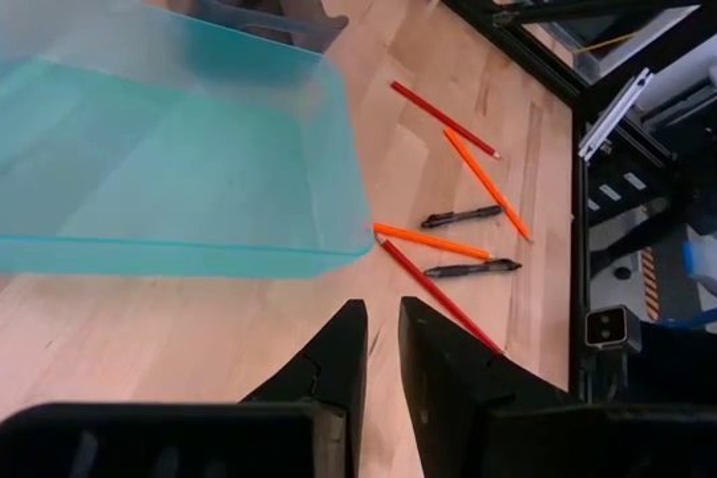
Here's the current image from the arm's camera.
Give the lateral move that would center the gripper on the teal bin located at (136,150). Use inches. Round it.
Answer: left 6 in
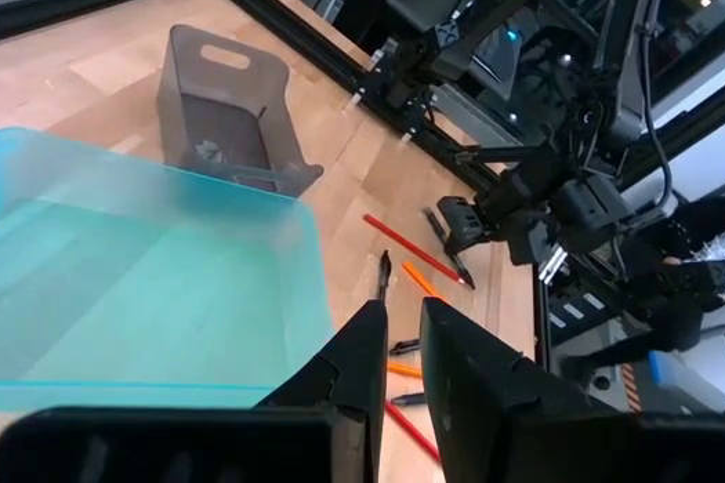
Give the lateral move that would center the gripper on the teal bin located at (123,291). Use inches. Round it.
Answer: left 8 in
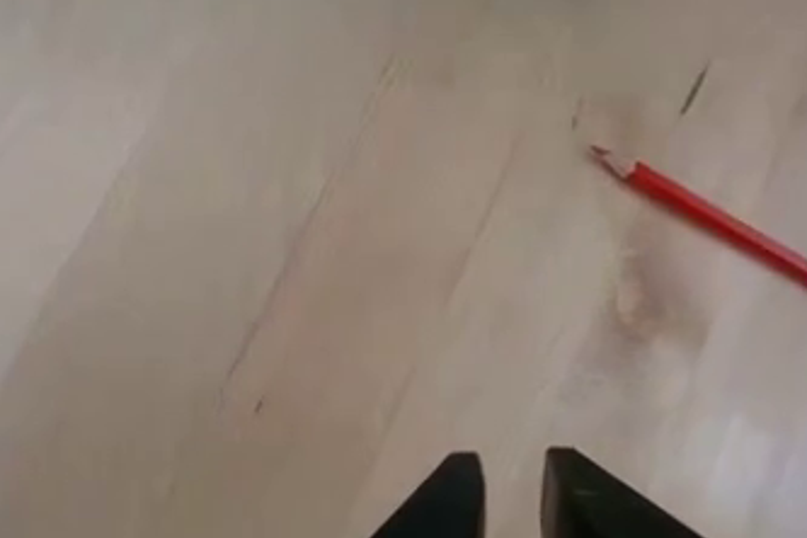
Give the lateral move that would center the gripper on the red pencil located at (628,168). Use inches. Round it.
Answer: right 2 in
